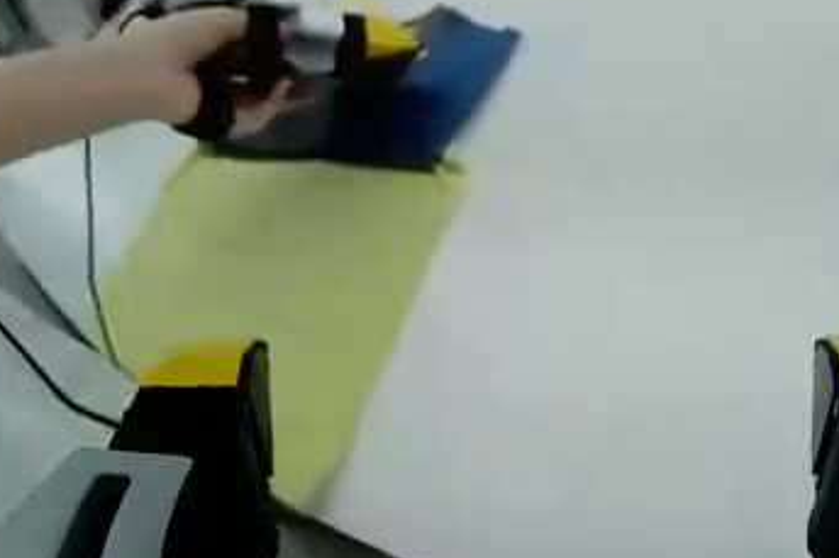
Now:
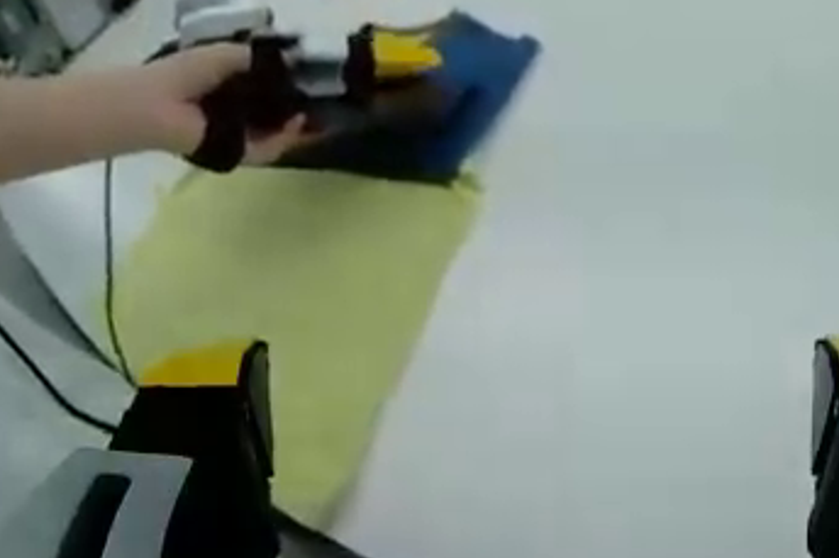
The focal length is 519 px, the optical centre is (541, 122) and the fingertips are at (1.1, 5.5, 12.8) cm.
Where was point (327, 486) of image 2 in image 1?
[317, 470]
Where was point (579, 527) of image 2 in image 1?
[570, 510]
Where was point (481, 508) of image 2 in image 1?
[471, 489]
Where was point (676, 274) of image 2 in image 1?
[660, 257]
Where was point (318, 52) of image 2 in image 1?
[313, 25]
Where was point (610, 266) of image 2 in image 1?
[594, 248]
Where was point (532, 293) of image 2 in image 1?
[517, 275]
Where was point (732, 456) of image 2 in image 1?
[722, 442]
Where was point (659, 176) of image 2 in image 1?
[641, 160]
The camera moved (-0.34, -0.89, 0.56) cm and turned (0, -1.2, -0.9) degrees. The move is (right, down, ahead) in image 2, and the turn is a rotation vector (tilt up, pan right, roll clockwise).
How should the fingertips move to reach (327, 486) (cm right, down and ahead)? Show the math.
Match in image 1: (317, 470)
Lens distortion: too large to triangulate
Depth ≈ 20.4 cm
Right of the camera ≈ -11.1 cm
Down from the camera ≈ 19.0 cm
From the fingertips = (right, down, depth) - fingertips = (-11.1, 19.0, 20.4) - (1.1, 5.5, 12.8) = (-12.2, 13.5, 7.6) cm
If I closed now, would that point be between the fingertips? no
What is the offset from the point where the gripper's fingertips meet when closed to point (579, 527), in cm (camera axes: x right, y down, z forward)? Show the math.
Match in image 1: (570, 510)
Lens distortion: too large to triangulate
Depth ≈ 17.0 cm
Right of the camera ≈ 1.6 cm
Down from the camera ≈ 17.2 cm
From the fingertips = (right, down, depth) - fingertips = (1.6, 17.2, 17.0) - (1.1, 5.5, 12.8) = (0.5, 11.7, 4.2) cm
If I closed now, would that point be between the fingertips? no
